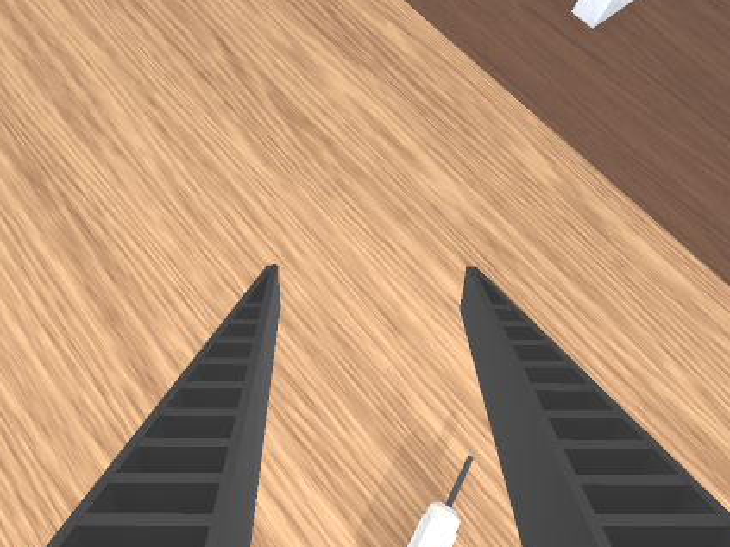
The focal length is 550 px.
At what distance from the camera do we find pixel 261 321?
0.416 ft

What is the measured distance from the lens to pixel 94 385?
0.326 m

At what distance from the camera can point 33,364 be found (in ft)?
1.065

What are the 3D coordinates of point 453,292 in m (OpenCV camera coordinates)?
(0.062, 0.013, 0.389)

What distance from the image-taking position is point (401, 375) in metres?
0.359

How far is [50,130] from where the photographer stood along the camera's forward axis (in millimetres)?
387

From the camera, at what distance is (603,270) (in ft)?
1.364

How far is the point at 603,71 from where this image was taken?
1452 mm

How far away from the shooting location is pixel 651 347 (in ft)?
1.301

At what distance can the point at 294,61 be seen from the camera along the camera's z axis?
1.474 feet

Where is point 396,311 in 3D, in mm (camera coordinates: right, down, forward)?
(21, 26, 376)
